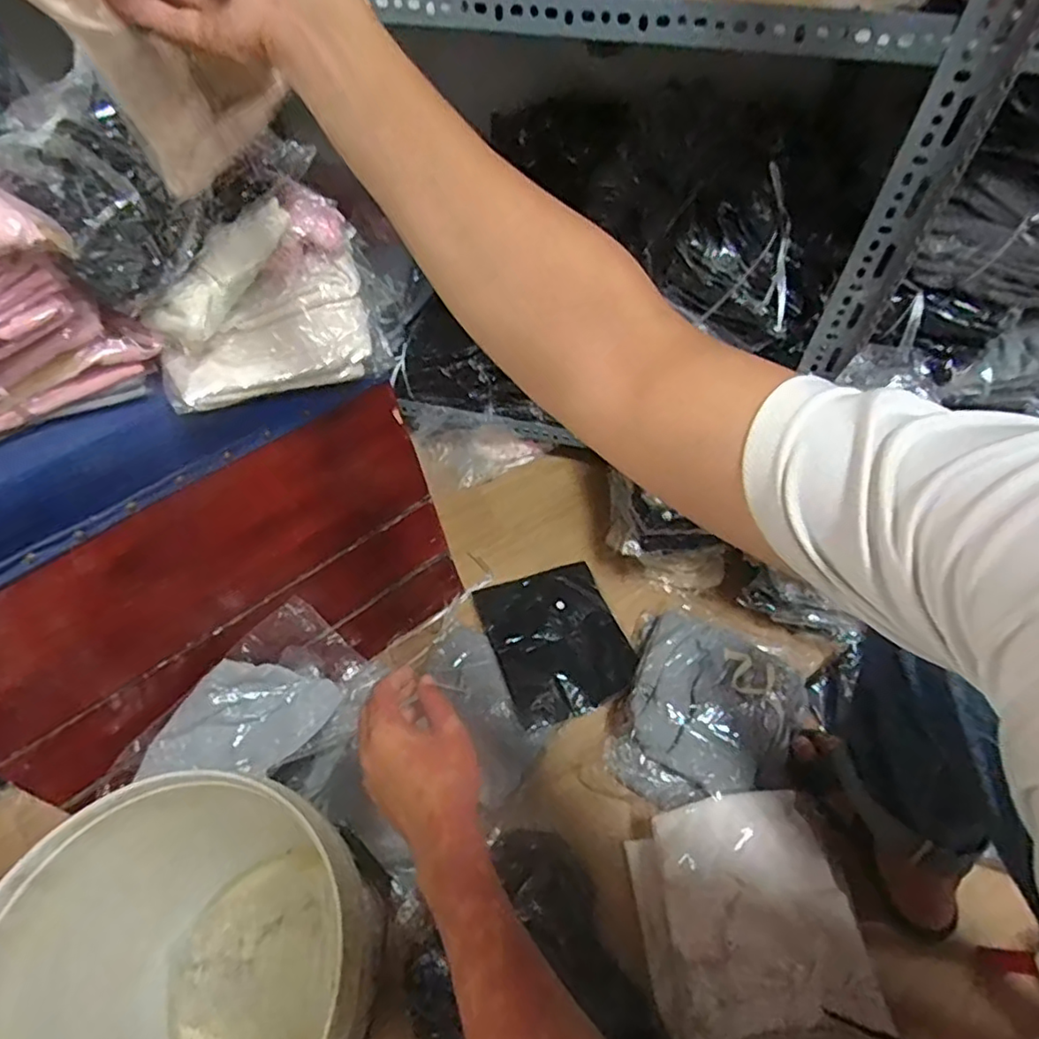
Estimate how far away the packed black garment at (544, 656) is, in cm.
97.9
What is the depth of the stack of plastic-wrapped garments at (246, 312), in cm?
60.1
